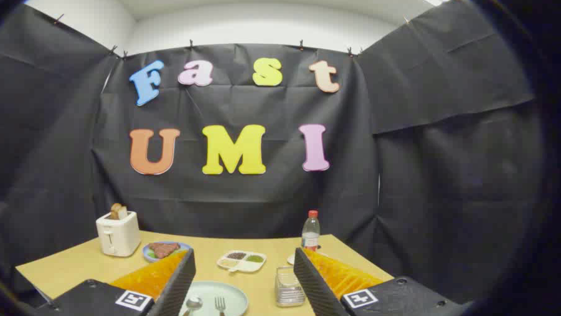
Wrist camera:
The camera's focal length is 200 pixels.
Camera distance of the white divided dish at (242,260)? (in cm) Leave out the unit.
Answer: 61.6
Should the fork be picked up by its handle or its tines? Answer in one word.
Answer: Handle
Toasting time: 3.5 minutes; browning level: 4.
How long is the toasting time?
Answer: The toasting time is 3.5 minutes.
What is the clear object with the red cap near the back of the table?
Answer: It is a bottle.
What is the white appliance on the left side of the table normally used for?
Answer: It is normally used for toasting bread.
